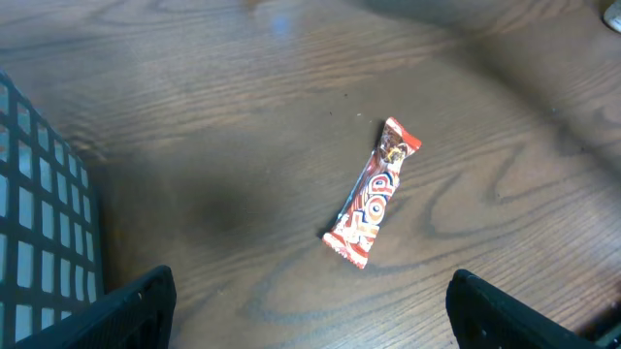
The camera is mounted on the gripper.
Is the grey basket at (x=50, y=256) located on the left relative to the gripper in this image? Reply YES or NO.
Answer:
YES
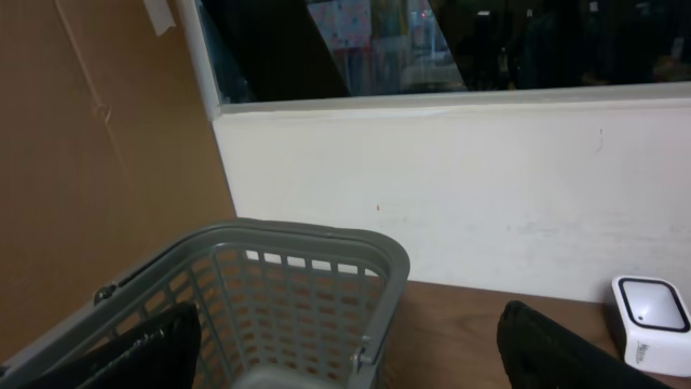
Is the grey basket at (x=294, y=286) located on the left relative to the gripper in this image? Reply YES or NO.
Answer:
YES
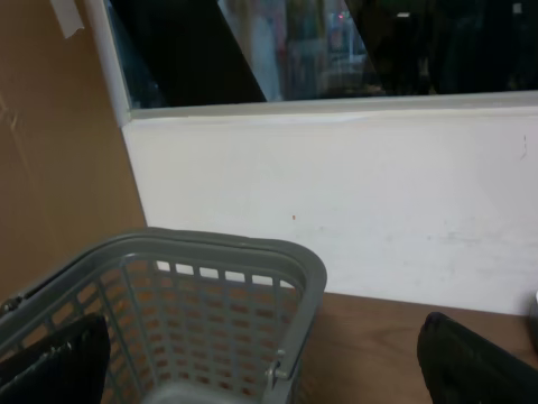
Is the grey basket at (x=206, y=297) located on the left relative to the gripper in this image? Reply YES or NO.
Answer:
YES
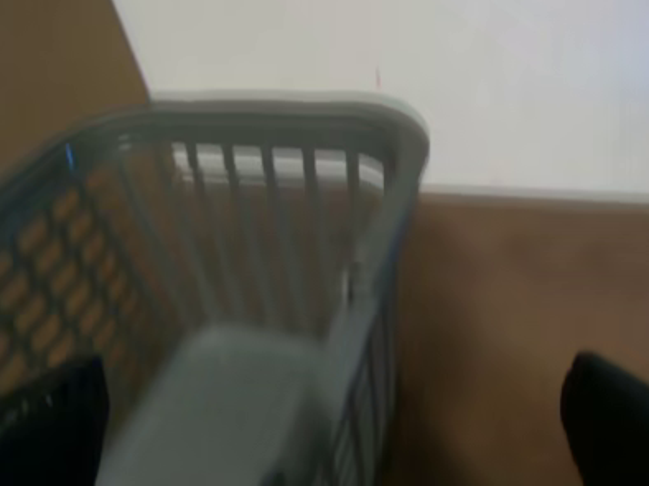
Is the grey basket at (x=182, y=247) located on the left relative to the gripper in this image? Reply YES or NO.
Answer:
YES
